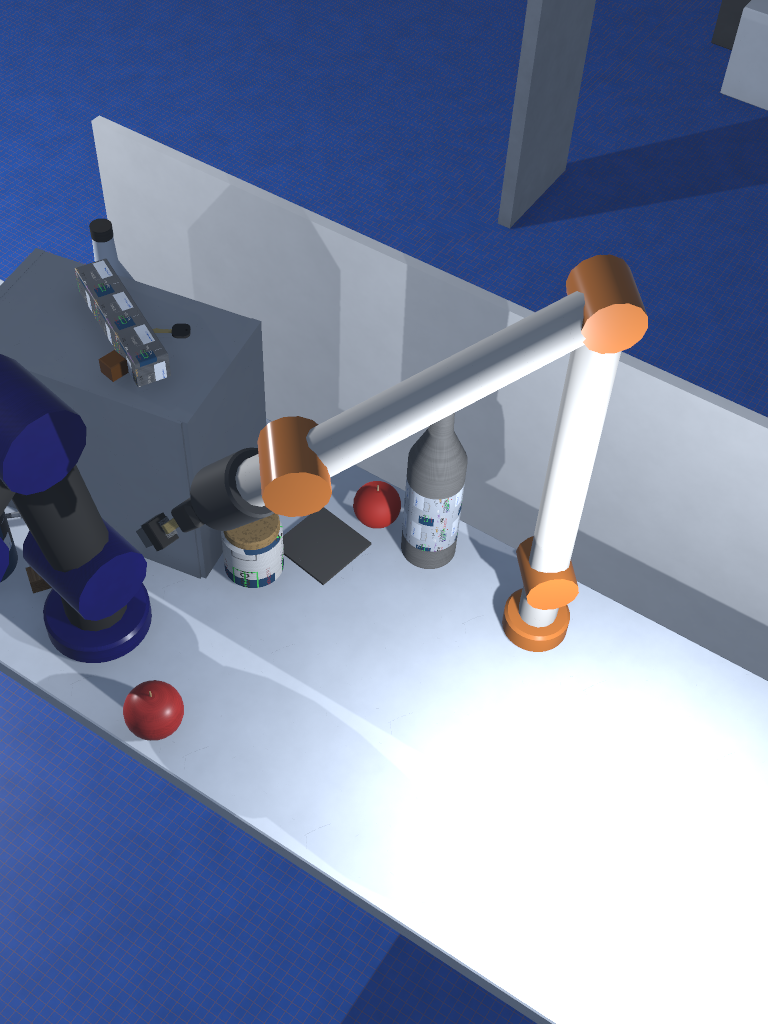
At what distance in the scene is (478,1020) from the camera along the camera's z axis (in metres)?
2.080

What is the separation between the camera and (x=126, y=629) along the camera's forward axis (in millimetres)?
1603

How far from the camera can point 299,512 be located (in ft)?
3.948

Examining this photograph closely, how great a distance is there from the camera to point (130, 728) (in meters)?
1.513

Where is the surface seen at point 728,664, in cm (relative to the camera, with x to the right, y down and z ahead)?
(45.0, 19.9, 164.6)

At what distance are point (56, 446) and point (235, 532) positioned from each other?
0.373m

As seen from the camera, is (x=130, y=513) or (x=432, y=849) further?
(x=130, y=513)

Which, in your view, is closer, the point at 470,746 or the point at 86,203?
the point at 470,746

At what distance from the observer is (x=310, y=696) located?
5.222 feet

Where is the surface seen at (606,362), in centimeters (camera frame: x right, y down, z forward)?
(22.3, -15.0, 126.0)

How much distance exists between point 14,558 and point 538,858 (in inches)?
31.07

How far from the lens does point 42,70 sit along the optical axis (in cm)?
376.3

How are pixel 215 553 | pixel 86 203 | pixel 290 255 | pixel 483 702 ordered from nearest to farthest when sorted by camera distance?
1. pixel 483 702
2. pixel 215 553
3. pixel 290 255
4. pixel 86 203

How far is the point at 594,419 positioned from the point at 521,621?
0.392 metres

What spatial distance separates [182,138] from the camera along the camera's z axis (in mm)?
3577

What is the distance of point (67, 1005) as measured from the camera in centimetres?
206.9

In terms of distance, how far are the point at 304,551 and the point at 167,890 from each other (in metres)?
0.812
